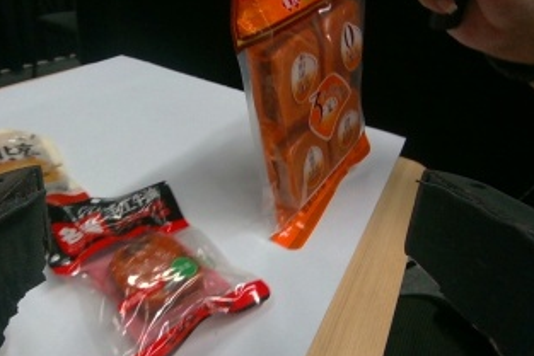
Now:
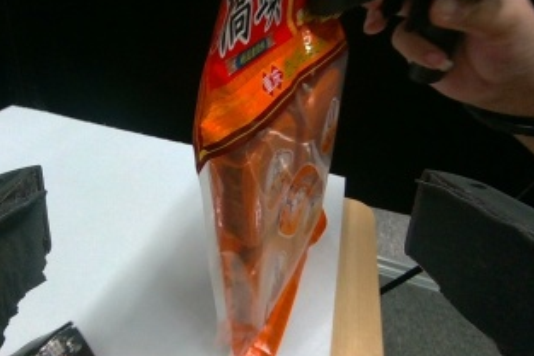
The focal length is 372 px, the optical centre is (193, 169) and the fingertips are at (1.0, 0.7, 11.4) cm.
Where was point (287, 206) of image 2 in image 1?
[317, 108]
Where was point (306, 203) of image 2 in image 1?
[339, 114]
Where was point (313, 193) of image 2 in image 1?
[345, 108]
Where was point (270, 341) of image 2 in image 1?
[308, 223]
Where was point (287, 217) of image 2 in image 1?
[319, 117]
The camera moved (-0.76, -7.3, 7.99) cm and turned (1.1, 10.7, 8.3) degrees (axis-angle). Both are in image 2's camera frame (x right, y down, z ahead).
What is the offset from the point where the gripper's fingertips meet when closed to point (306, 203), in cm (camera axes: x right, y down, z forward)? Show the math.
Same point in image 1: (339, 114)
Lens distortion: small
Without the rotation = (339, 114) rotated by (-1.1, -10.7, -8.3) degrees = (255, 109)
Disparity in y = 109 - 203 = -94 px
Pixels from centre = 109 - 169 = -60 px
Depth = (focal length × move down - pixels from centre × move ahead) / disparity = (372 × (-7.3) - (-60) × 7.99) / (-94) = (-2715.6 - (-479.4)) / (-94) = -2236.2 / (-94) = 23.8 cm
Right of the camera = (x - centre x) × depth / focal length = (306 - 193) × 23.8 / 372 = 7.2 cm
Down from the camera = (y - centre y) × depth / focal length = (203 - 169) × 23.8 / 372 = 2.2 cm
From the fingertips = (right, down, depth) - fingertips = (7.2, 2.2, 23.8) - (1.0, 0.7, 11.4) = (6.2, 1.5, 12.4) cm
Would the fingertips close on that exact spot? no
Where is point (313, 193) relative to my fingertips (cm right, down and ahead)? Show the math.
Same point in image 1: (345, 108)
Lens distortion: small
Without the rotation = (345, 108) rotated by (-1.1, -10.7, -8.3) degrees = (260, 103)
Disparity in y = 103 - 193 = -90 px
Pixels from centre = 103 - 169 = -66 px
Depth = (focal length × move down - pixels from centre × move ahead) / disparity = (372 × (-7.3) - (-66) × 7.99) / (-90) = (-2715.6 - (-527.34)) / (-90) = -2188.26 / (-90) = 24.3 cm
Right of the camera = (x - centre x) × depth / focal length = (313 - 193) × 24.3 / 372 = 7.8 cm
Down from the camera = (y - centre y) × depth / focal length = (193 - 169) × 24.3 / 372 = 1.6 cm
From the fingertips = (right, down, depth) - fingertips = (7.8, 1.6, 24.3) - (1.0, 0.7, 11.4) = (6.8, 0.9, 12.9) cm
Would the fingertips close on that exact spot? no
